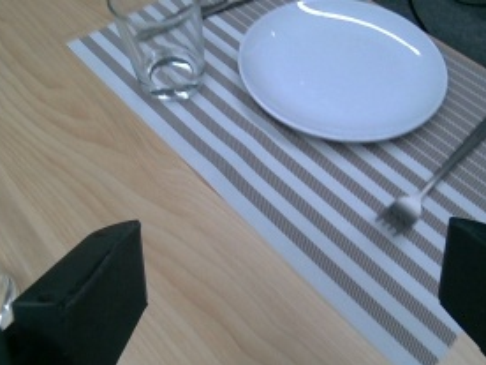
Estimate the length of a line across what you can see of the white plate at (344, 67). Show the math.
Actual size ≈ 19.8 cm
Edge pixels: (240, 71), (446, 71)
Size in pixels = 446 - 240 = 206 px
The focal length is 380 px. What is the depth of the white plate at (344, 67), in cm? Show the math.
Distance = focal length · actual size / size in pixels = 380 · 19.8 / 206 = 36.5 cm
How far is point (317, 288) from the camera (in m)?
0.276
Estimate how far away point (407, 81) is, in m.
0.372
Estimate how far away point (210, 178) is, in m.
0.320
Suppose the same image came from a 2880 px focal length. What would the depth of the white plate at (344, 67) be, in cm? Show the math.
Distance = focal length · actual size / size in pixels = 2880 · 19.8 / 206 = 276.8 cm
